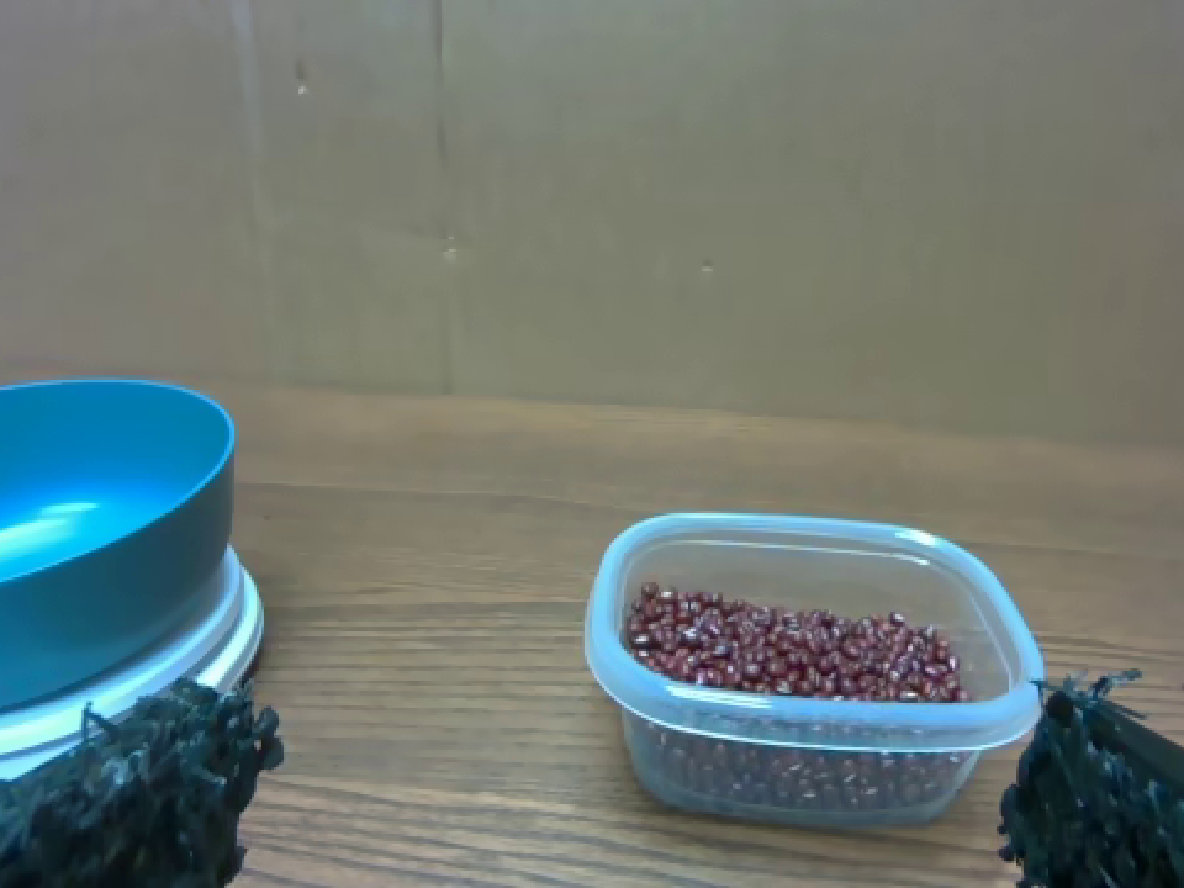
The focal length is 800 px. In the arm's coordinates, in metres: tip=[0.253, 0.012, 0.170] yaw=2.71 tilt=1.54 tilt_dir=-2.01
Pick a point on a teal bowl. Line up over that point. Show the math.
Teal bowl: pixel (48, 484)
Where the gripper would land: below the picture
Offset right in the picture ~ -0.269 m
Offset up in the picture ~ 0.248 m
Picture right, in the arm's axes = (cos(yaw), sin(yaw)) = (cos(2.71), sin(2.71)) = (-0.908, 0.418)
Picture up, in the arm's axes = (-sin(yaw), cos(yaw)) = (-0.418, -0.908)
Move = offset right * picture right + offset up * picture up = -0.269 * (-0.908, 0.418) + 0.248 * (-0.418, -0.908) = (0.141, -0.338) m
Target = tip + move = (0.253, 0.012) + (0.141, -0.338) = (0.394, -0.326) m
Distance to move = sqrt(0.141**2 + (-0.338)**2) = 0.366 m
Lined up to begin with (within 0.02 m)? 0.366 >= 0.02, so no
